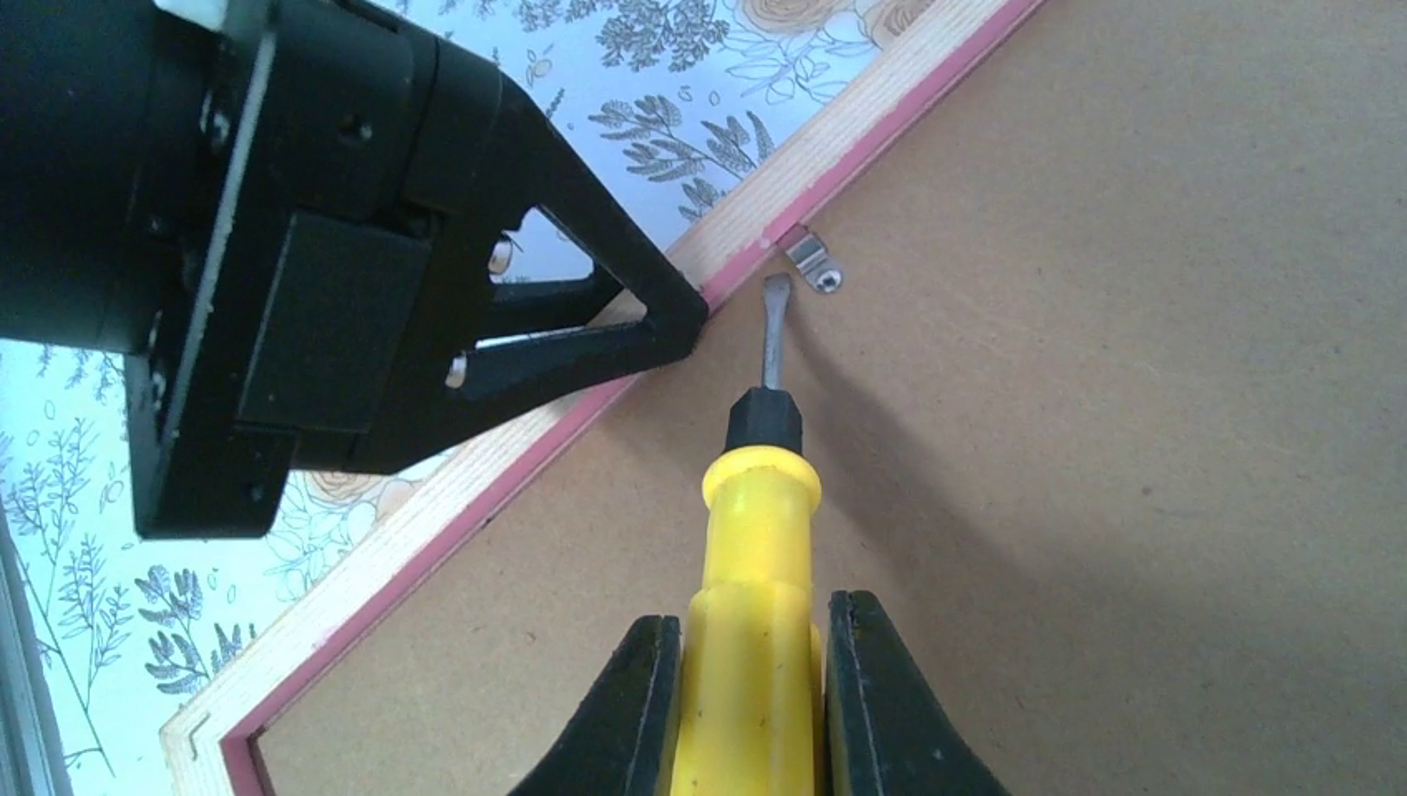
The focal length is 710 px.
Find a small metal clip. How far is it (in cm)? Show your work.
Position in the image: (823, 274)
Opposite edges: (798, 241), (835, 290)
Size in pixels = √((835 - 798)² + (290 - 241)²) = 61 px
True size ≈ 1.5 cm
Depth = focal length · true size / size in pixels = 710 · 1.5 / 61 = 17.5 cm
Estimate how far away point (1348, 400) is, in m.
0.123
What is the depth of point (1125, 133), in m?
0.154
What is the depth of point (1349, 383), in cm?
12.4
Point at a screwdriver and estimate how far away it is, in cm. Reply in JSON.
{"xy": [725, 703], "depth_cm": 6.6}
